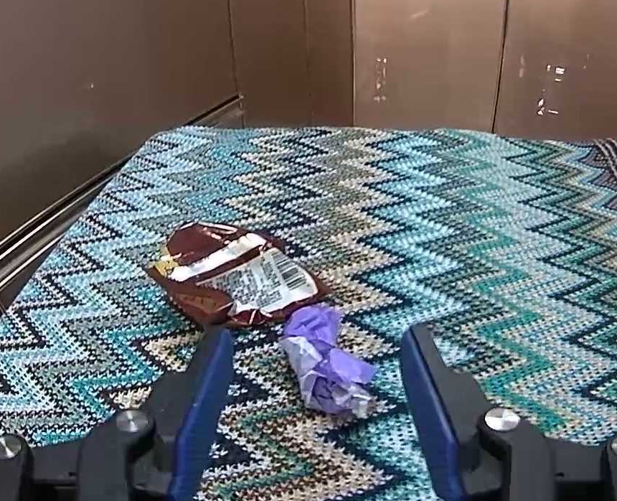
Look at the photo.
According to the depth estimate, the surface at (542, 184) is 40.8 centimetres from the camera.
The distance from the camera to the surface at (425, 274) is 31.5 centimetres.
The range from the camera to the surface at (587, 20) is 85.9 centimetres.
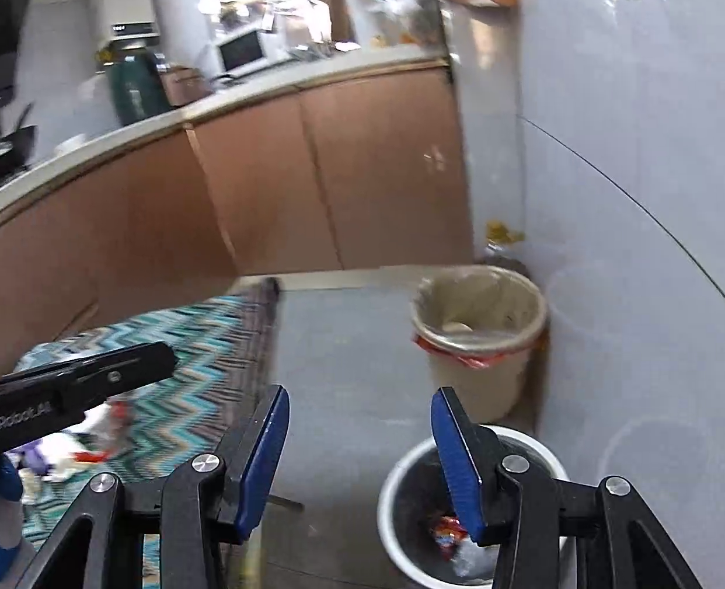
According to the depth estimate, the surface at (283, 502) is 64.1 centimetres from the camera.
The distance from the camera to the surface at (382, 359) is 99.5 centimetres.
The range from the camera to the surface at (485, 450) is 7.9 centimetres.
